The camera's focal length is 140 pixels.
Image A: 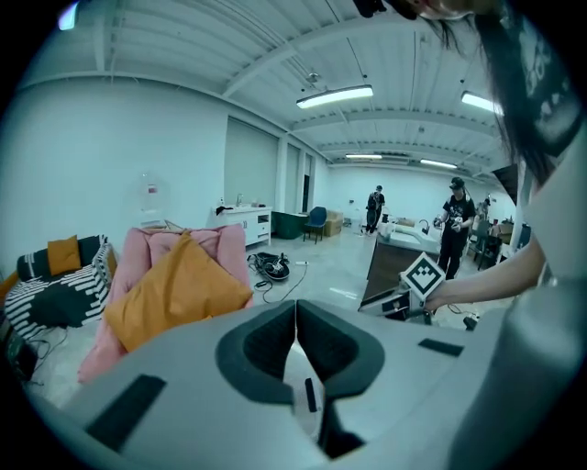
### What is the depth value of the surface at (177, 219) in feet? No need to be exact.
5

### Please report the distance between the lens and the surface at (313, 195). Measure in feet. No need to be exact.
16

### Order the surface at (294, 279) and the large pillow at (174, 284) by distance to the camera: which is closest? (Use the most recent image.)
large pillow at (174, 284)

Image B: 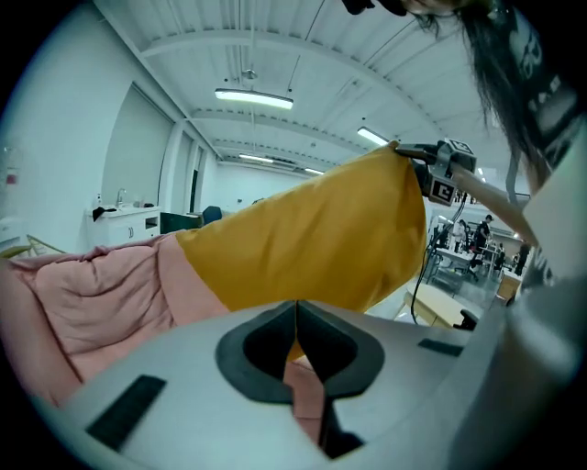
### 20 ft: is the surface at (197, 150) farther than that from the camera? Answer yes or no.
No.

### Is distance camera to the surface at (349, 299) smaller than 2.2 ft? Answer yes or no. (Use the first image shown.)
No.

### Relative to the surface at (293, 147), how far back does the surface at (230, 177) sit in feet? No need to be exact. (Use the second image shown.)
3

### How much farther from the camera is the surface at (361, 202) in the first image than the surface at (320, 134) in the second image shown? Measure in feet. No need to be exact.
6

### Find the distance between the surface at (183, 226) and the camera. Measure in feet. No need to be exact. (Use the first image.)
6

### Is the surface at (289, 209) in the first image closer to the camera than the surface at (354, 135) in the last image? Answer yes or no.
No.

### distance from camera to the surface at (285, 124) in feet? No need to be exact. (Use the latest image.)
8

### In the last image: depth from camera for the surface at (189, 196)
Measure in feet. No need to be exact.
11

